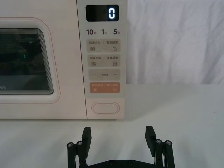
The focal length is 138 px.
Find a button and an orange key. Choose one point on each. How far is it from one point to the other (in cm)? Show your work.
Button: at (105, 108), depth ≈ 28.6 cm
Orange key: at (105, 87), depth ≈ 26.7 cm
Difference across the image ≈ 4.3 cm
Depth difference = 28.6 − 26.7 = 1.9 cm
Total distance = √(difference across the image² + depth difference²) = √(4.3² + 1.9²) = 4.7 cm
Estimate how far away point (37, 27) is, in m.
0.228
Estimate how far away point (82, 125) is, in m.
0.298
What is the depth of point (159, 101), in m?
0.394
